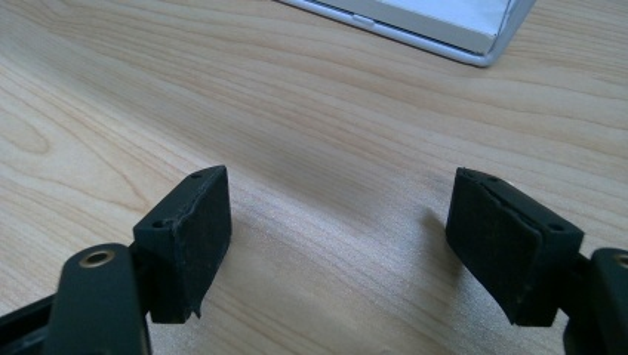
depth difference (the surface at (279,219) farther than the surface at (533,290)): 4.4 cm
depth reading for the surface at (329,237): 10.6 cm
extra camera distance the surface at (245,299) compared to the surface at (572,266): 3.4 cm
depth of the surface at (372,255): 10.3 cm
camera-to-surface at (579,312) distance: 6.1 cm
